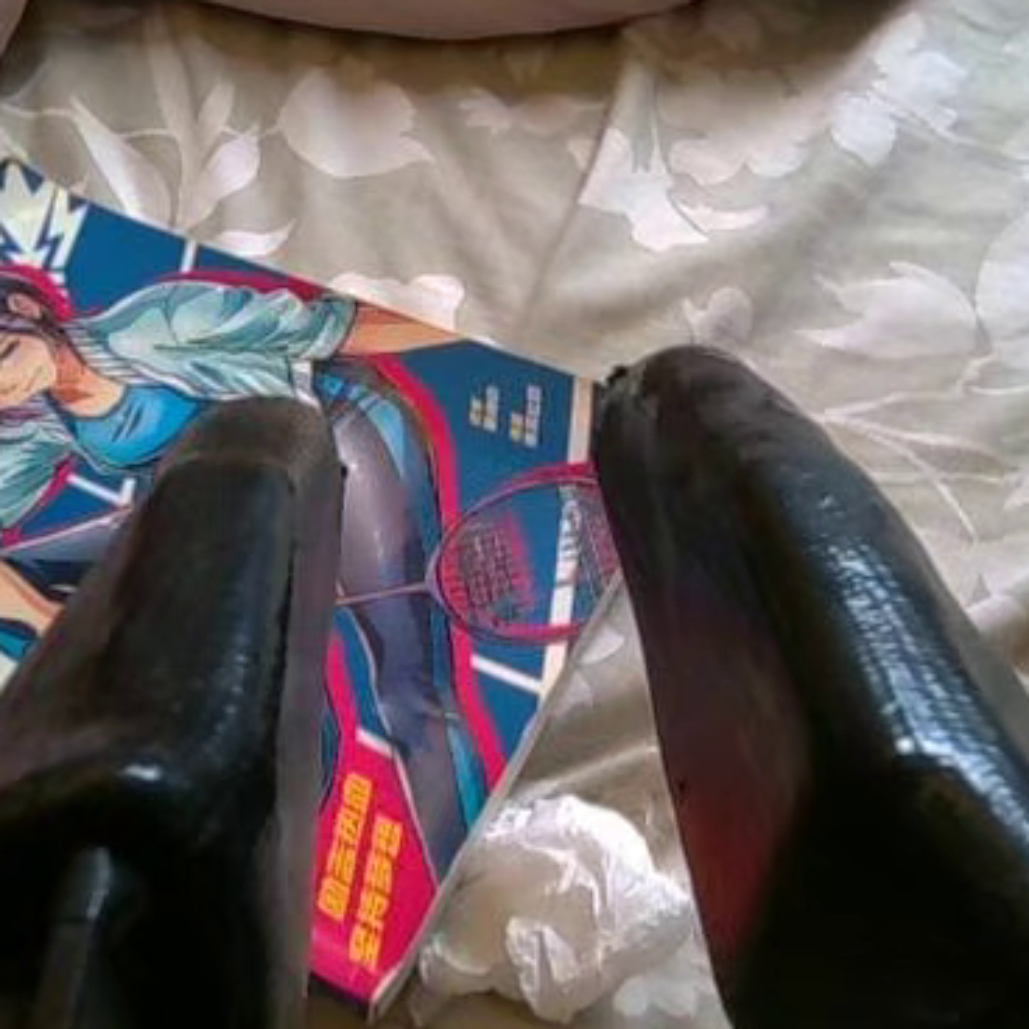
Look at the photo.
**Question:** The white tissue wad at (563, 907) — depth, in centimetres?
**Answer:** Around 23.1 centimetres.

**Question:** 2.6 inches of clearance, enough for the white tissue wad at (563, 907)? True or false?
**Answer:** True.

